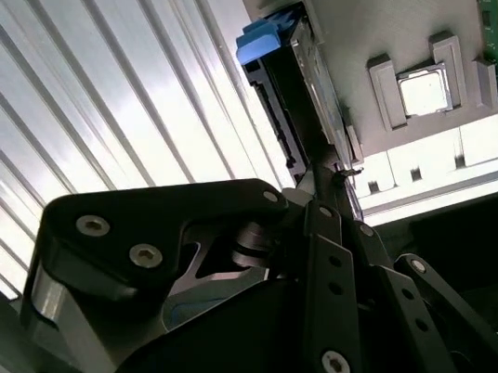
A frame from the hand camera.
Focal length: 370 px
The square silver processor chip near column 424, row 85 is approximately 3 centimeters in width.
